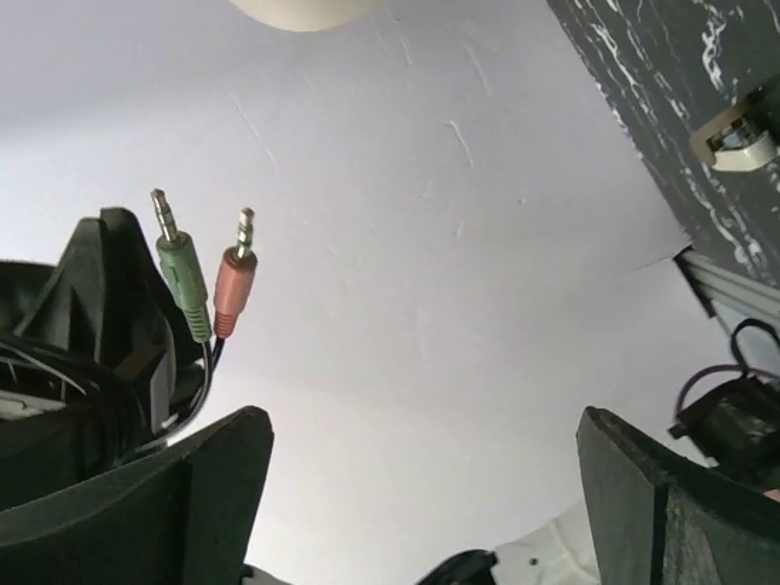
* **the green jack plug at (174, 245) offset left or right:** Left by 10.4 cm.
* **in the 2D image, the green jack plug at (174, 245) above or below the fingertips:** Above.
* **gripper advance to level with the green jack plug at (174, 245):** 11.0 cm.
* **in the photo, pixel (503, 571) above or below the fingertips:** Below.
